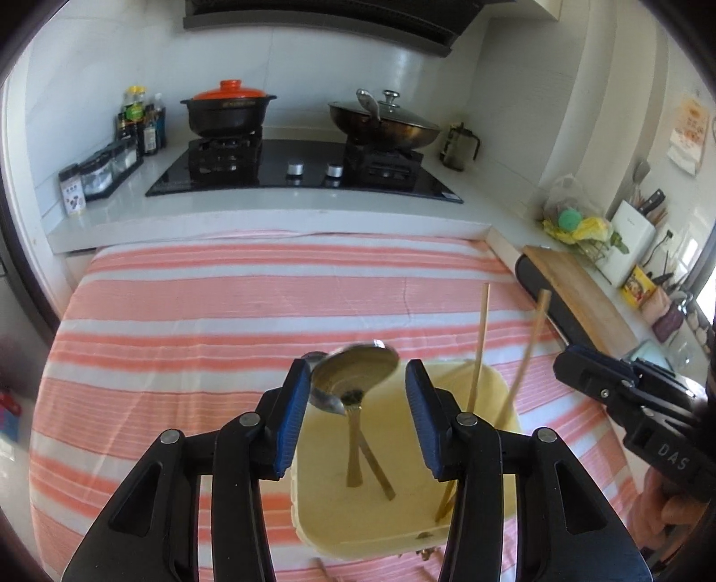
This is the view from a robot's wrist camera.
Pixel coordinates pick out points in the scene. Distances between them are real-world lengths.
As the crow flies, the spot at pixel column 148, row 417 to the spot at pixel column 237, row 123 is 62.2 centimeters.
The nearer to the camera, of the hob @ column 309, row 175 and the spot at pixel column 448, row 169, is the hob @ column 309, row 175.
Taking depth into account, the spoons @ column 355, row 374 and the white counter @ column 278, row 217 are 40.5 centimeters apart.
